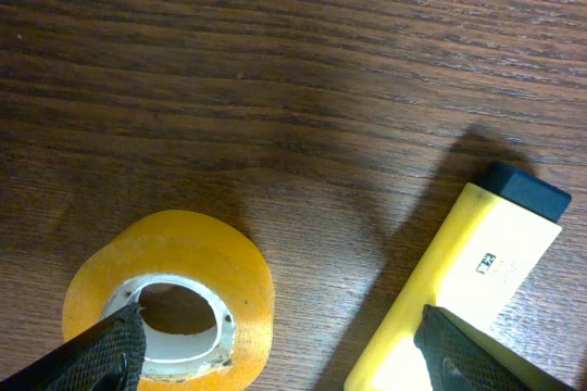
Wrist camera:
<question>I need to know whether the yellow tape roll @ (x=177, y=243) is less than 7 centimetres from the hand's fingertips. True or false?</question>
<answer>true</answer>
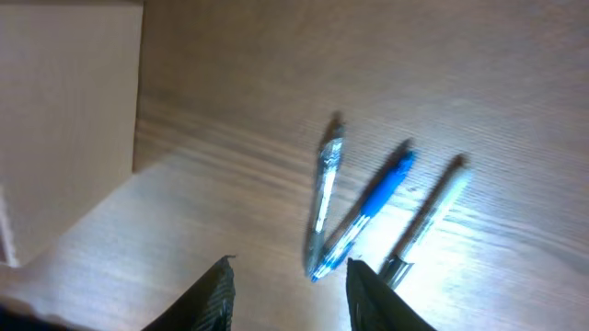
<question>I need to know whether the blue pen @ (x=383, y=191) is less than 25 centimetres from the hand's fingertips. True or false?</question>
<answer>true</answer>
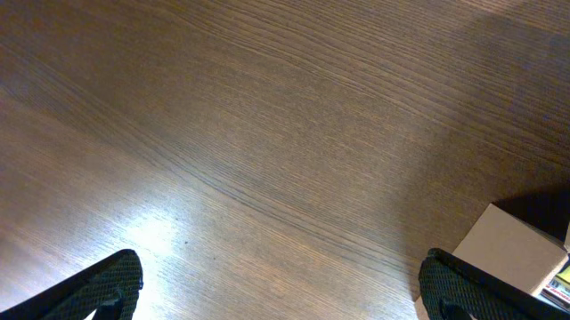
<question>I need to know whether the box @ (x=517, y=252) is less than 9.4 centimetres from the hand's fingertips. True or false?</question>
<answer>false</answer>
